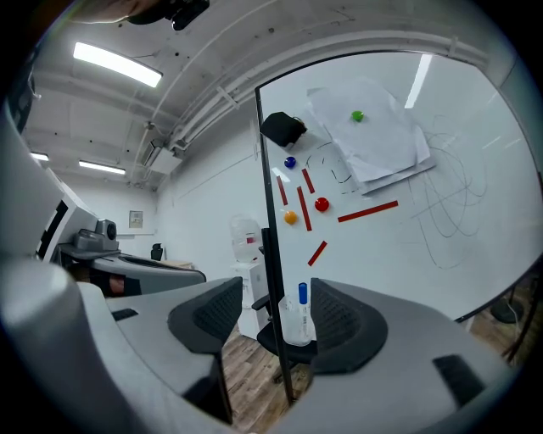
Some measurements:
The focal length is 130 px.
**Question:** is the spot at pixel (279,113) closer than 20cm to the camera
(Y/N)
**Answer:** N

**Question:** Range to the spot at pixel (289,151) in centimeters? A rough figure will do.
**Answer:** 31

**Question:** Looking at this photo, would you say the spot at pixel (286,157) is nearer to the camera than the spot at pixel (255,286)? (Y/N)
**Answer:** Y

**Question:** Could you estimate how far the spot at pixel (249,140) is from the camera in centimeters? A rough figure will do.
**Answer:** 162

